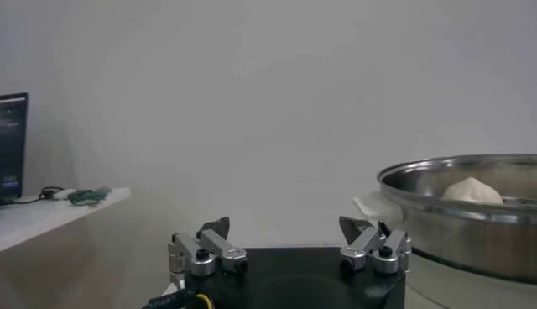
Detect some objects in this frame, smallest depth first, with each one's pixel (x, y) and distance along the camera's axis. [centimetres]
metal steamer pot: [497, 241], 25.4 cm
white steamed bun: [471, 190], 40.3 cm

